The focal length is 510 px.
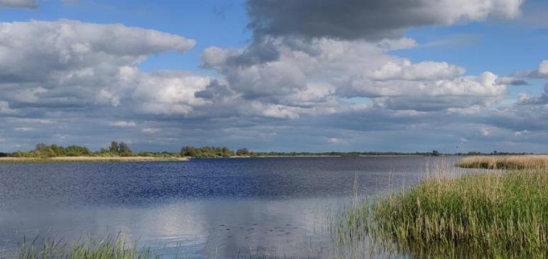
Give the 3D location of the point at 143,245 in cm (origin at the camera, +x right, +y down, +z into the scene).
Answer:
(-424, 382, 1749)

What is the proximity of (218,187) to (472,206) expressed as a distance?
30.6 m

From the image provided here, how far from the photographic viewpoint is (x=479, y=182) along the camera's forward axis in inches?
721

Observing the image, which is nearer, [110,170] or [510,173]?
[510,173]

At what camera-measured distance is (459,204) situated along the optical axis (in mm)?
17205

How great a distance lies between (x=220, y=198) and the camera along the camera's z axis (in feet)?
113

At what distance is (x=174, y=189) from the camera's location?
43.1 m

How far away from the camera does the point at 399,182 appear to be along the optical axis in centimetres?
4293

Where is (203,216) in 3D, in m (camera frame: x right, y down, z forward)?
(-3.34, 4.23, 25.44)

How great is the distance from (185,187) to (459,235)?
1252 inches

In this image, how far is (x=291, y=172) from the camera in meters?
76.8

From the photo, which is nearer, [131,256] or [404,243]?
[131,256]

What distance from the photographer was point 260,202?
102 feet

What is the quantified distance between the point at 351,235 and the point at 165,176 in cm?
4965

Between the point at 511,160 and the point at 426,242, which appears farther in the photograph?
the point at 511,160

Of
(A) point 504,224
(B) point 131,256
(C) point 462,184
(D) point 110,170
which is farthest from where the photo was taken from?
(D) point 110,170

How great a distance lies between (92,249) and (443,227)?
1043cm

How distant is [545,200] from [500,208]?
1.69 meters

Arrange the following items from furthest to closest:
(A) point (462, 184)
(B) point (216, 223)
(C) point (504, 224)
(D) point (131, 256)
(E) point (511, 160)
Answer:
(E) point (511, 160) → (B) point (216, 223) → (A) point (462, 184) → (C) point (504, 224) → (D) point (131, 256)

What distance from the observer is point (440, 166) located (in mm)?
20679

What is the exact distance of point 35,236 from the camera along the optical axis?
19.9 metres

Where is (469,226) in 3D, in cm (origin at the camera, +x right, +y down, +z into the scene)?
(620, 308, 1566)

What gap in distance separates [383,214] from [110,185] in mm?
34524
